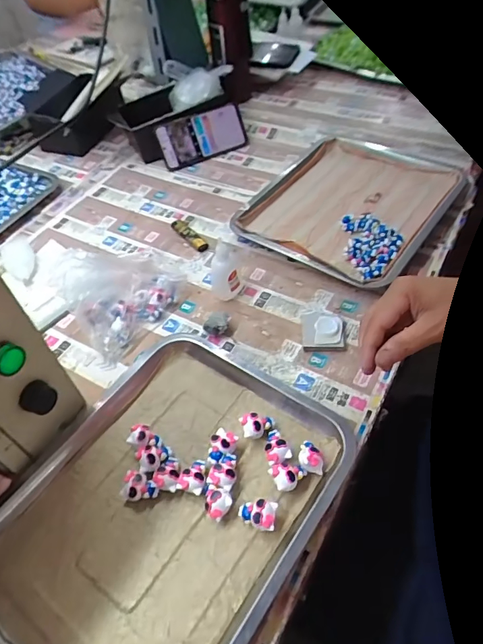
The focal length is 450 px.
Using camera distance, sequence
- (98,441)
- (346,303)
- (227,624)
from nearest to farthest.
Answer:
(227,624), (98,441), (346,303)

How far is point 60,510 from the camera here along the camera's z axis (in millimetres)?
449

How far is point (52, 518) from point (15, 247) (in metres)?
0.423

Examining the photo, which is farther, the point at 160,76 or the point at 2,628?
the point at 160,76

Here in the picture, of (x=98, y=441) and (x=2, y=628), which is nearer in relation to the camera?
(x=2, y=628)

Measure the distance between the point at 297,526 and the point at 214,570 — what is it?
0.268ft

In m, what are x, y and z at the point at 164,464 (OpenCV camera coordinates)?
(-0.078, 0.143, 0.455)

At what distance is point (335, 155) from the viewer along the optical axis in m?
0.765

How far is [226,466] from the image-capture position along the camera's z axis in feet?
1.446

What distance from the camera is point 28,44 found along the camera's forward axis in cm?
98.8

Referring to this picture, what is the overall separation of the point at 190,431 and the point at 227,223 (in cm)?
33.2

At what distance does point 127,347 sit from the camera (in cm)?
57.0

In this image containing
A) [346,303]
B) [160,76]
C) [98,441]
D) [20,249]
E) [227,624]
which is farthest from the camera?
[160,76]

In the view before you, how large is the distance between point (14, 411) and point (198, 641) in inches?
10.36

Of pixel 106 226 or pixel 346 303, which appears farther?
pixel 106 226

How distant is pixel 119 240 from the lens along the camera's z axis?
0.687 meters

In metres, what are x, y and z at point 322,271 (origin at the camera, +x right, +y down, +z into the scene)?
(0.107, -0.067, 0.598)

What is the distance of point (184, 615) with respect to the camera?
0.379 meters

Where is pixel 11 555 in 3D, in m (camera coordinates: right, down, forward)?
(-0.213, 0.216, 0.420)

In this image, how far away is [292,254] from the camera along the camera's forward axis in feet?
2.022

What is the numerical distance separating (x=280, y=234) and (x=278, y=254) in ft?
0.141

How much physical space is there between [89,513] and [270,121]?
0.686m

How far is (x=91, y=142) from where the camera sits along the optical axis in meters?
0.813
